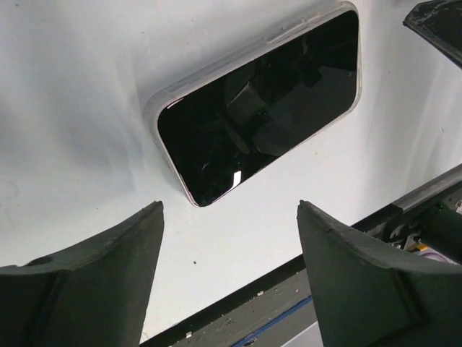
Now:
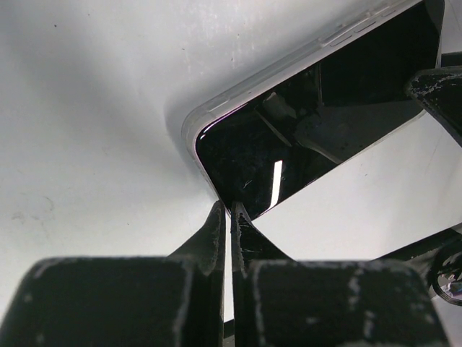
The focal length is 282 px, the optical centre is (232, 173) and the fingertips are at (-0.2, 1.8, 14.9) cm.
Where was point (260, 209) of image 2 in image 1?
[218, 192]
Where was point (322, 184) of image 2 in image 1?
[279, 164]
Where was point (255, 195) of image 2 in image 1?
[213, 178]
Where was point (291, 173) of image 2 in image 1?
[245, 158]
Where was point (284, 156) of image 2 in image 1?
[238, 140]
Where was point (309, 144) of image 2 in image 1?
[259, 132]
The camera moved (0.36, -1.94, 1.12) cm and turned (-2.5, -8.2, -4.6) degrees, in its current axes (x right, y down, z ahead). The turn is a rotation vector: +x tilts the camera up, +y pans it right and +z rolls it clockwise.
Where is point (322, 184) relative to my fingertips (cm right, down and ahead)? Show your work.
Match in image 1: (279, 164)
Lens distortion: small
Without the rotation = (279, 164) rotated by (2.5, 8.2, 4.6) degrees = (323, 157)
Shift in y = 157 - 184 = -27 px
Pixels from centre = 157 - 173 = -16 px
Depth = (focal length * move down - pixels from centre * move ahead) / shift = (282 * (-1.94) - (-16) * 1.12) / (-27) = (-547.08 - (-17.92)) / (-27) = -529.16 / (-27) = 19.6 cm
Right of the camera = (x - centre x) * depth / focal length = (322 - 232) * 19.6 / 282 = 6.3 cm
Down from the camera = (y - centre y) * depth / focal length = (184 - 173) * 19.6 / 282 = 0.8 cm
From the fingertips = (right, down, depth) - fingertips = (6.3, 0.8, 19.6) - (-0.2, 1.8, 14.9) = (6.5, -1.0, 4.7) cm
Would the fingertips close on that exact spot? no
